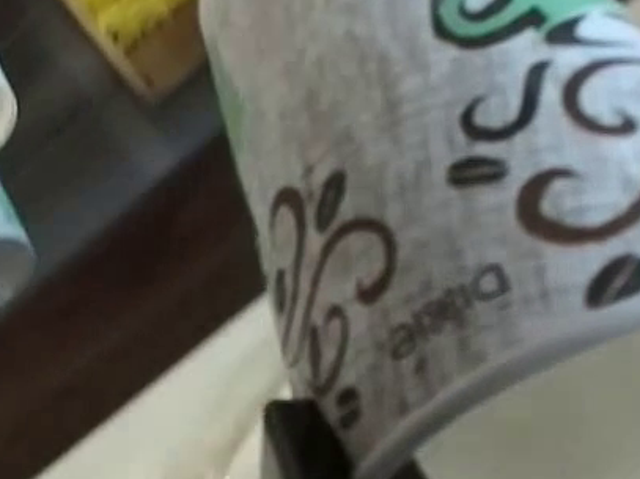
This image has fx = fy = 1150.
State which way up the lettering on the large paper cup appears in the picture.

Roughly upside down

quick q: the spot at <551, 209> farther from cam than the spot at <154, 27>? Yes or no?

No

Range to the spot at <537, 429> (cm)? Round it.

It's roughly 20 cm from the lens.

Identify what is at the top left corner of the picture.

It is a blurry bright yellow item on or in something tan with a pointed corner.

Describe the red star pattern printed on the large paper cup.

No red stars; swirls and coffee beans.

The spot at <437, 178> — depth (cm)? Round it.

16 cm from the camera.

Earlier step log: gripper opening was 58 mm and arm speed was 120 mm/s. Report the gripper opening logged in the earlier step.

58 mm

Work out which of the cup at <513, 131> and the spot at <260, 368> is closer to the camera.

That's the cup at <513, 131>.

